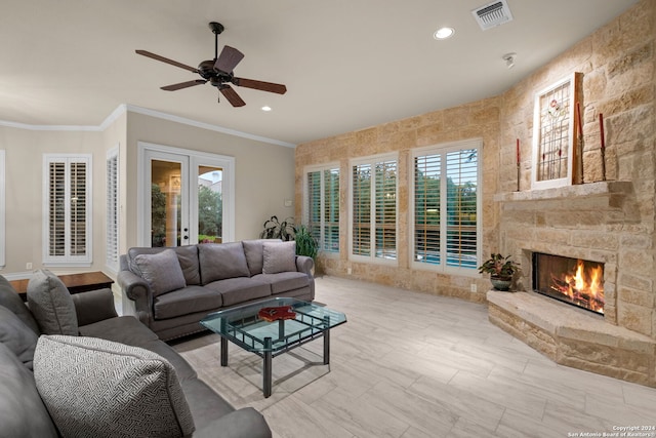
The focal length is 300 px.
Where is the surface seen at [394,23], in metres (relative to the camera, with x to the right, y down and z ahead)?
(0.54, -1.61, 2.51)

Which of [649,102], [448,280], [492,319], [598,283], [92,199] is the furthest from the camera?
[92,199]

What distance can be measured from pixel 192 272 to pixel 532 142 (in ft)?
13.6

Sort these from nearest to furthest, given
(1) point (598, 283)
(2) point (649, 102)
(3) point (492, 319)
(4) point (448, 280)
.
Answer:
(2) point (649, 102), (1) point (598, 283), (3) point (492, 319), (4) point (448, 280)

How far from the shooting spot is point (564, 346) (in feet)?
8.36

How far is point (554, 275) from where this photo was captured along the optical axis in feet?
10.9

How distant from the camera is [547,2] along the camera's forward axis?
89.5 inches

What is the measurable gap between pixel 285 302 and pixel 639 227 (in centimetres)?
302

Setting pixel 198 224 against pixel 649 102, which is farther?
pixel 198 224

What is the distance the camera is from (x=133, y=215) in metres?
4.36

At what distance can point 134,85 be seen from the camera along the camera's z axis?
3.64 m

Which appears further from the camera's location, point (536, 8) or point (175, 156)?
point (175, 156)

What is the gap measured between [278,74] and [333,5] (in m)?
1.25

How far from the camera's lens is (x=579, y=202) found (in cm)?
278

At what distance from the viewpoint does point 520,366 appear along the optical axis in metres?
2.54

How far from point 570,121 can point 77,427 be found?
3.86 m

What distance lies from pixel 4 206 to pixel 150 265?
13.5 feet

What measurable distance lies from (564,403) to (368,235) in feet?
12.2

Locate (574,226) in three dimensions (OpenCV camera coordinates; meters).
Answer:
(2.33, 0.07, 2.89)

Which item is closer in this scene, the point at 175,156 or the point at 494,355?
the point at 494,355

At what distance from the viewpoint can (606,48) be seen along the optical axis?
8.46 ft

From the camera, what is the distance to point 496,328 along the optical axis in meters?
3.35

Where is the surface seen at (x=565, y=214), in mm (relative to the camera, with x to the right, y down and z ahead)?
(2330, -40, 2994)
